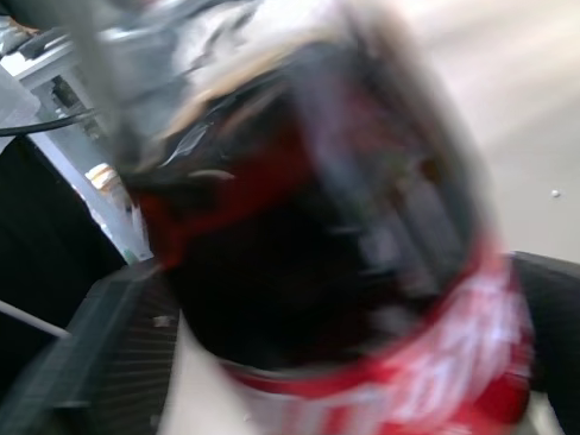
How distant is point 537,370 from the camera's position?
0.233ft

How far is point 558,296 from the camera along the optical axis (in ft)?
0.233

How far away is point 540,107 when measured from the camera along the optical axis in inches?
8.39

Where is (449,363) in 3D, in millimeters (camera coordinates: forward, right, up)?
(61, 21, -19)

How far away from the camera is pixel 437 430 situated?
61mm

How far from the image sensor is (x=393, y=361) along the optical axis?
2.30 inches

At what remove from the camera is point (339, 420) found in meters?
0.062

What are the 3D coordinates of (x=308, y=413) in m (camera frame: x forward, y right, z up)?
(0.064, 0.003, -0.027)

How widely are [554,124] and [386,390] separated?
0.606 feet

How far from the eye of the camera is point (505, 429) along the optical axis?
0.067 meters

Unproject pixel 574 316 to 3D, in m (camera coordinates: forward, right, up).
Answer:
(0.067, 0.041, -0.014)

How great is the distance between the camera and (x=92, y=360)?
0.058 meters

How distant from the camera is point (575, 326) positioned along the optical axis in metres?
0.067
